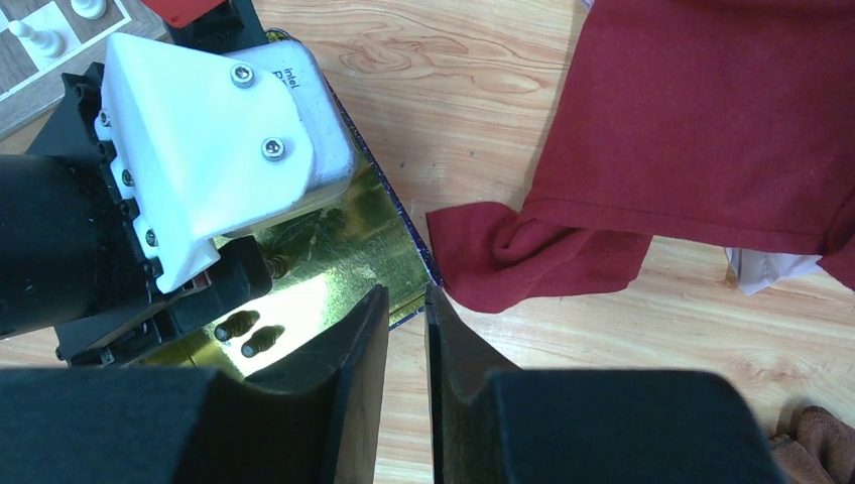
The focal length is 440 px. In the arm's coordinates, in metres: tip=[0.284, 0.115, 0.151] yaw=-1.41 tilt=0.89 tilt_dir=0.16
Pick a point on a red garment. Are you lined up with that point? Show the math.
Red garment: at (699, 150)
Where the gripper would land if lowered straight down: (416, 275)
Gap right in the picture: about 0.142 m
Gap up in the picture: about 0.065 m
Picture right, in the arm's axes = (cos(yaw), sin(yaw)) = (cos(-1.41), sin(-1.41)) = (0.160, -0.987)
Picture up, in the arm's axes = (-sin(yaw), cos(yaw)) = (0.987, 0.160)
Move = gap right * picture right + gap up * picture up = 0.142 * (0.160, -0.987) + 0.065 * (0.987, 0.160) = (0.087, -0.130) m
Goal = tip + move = (0.284, 0.115) + (0.087, -0.130) = (0.371, -0.015) m
Distance to move = sqrt(0.087^2 + (-0.130)^2) = 0.156 m
Lined up (within 0.02 m)? 0.156 >= 0.02, so no
